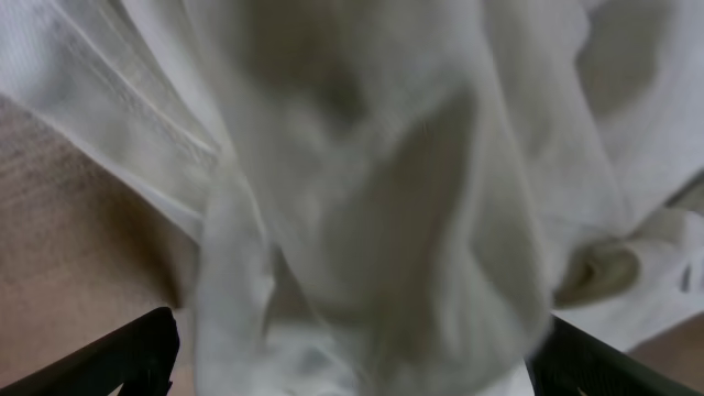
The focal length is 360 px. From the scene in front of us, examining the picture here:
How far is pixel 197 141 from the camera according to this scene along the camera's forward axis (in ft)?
0.28

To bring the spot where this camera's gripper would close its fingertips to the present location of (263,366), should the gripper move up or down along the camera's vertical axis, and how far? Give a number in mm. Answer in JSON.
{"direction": "down", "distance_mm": 18}

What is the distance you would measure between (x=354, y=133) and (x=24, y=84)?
2.66 inches

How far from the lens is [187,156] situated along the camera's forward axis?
0.280 feet

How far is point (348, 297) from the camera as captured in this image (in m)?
0.10

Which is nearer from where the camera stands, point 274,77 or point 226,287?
point 274,77

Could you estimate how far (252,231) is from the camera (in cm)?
9.6

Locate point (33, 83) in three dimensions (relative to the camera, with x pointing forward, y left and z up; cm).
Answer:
(7.0, 6.4, 2.3)

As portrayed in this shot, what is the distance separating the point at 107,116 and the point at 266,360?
7.9 centimetres

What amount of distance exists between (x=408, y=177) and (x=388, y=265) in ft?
0.08

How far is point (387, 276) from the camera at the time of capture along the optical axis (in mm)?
95

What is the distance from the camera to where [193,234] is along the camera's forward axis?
0.10 m

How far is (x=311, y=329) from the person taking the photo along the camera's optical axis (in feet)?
0.34

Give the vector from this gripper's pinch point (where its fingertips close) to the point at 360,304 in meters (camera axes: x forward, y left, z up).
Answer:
(0.003, -0.003, 0.005)

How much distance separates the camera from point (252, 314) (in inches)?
4.07

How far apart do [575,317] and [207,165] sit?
15.6cm

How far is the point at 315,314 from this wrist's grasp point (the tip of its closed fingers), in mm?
11

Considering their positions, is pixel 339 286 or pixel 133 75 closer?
pixel 133 75

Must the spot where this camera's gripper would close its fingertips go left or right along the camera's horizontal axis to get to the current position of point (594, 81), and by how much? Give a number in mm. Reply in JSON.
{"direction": "right", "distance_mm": 81}

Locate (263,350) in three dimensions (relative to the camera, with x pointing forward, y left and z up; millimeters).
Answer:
(107, 27, -46)

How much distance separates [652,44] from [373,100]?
0.10 meters

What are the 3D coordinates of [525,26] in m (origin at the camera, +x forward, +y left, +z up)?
(0.097, -0.047, 0.047)

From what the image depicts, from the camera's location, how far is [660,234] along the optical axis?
146 mm

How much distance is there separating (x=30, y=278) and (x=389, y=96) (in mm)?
100

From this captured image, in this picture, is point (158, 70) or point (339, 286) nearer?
point (158, 70)
